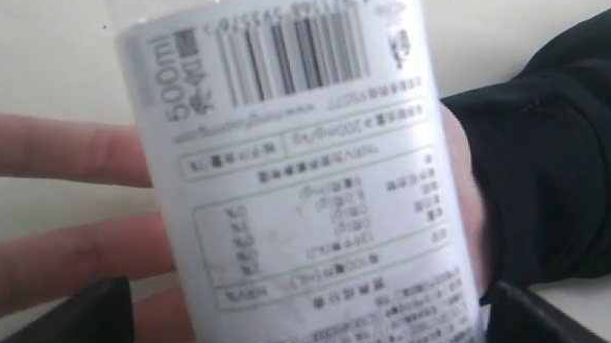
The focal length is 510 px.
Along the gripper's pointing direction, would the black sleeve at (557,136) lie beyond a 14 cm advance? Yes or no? No
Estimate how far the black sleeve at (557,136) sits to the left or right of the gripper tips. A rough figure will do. Estimate: 9 cm right.
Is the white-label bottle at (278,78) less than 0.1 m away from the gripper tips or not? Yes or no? Yes
